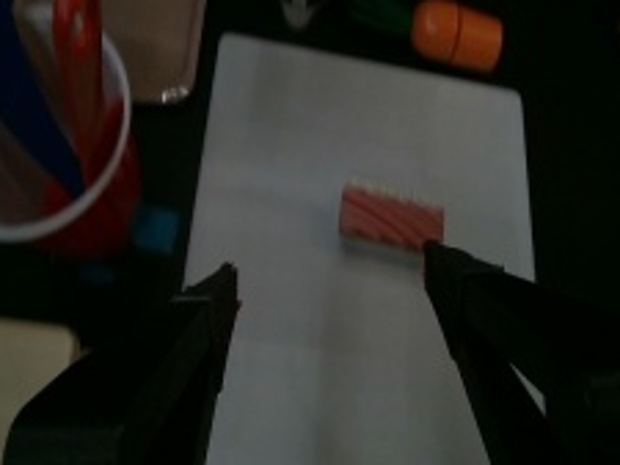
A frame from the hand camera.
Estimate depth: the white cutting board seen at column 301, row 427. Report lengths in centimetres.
Approximately 29.4 centimetres.
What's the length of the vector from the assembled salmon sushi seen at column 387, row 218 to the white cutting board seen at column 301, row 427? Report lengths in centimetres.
Approximately 12.2 centimetres.
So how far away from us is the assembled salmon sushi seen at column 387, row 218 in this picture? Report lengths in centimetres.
Approximately 29.8 centimetres.
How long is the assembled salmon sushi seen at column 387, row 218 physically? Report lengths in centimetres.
Approximately 7.3 centimetres.
